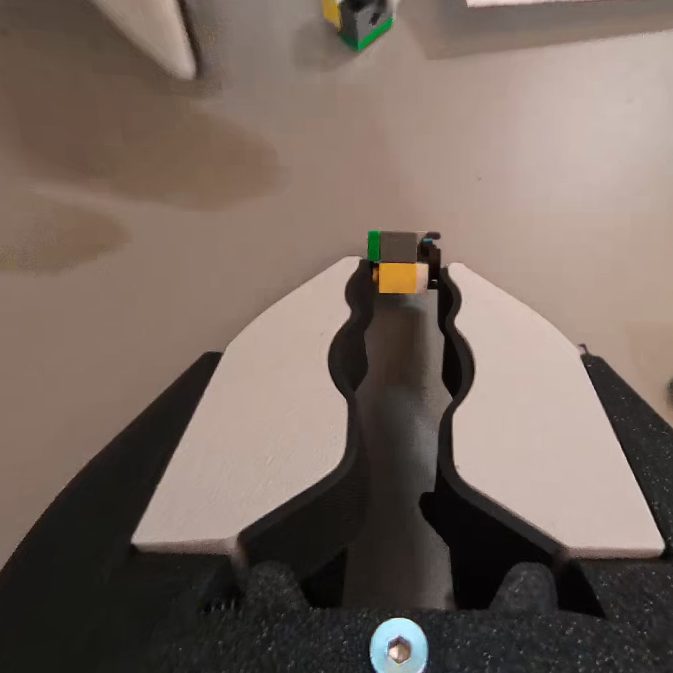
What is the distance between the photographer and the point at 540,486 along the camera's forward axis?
6.8 cm

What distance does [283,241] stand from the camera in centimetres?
15.4

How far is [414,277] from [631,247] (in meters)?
0.08

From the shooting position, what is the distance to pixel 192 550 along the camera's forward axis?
0.07 m

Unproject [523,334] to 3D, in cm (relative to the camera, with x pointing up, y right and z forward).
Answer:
(0.1, 3.8, 9.5)

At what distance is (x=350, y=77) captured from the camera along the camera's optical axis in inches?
6.33

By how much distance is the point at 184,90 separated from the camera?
0.524 feet

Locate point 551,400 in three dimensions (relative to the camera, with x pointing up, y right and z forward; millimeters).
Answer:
(-10, 37, 81)

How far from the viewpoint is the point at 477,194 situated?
15.6 centimetres

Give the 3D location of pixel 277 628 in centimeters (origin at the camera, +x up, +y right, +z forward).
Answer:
(-2.9, -0.5, 5.4)

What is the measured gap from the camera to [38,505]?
146 mm

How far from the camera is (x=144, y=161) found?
6.18 inches

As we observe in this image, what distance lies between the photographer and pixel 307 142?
0.16m
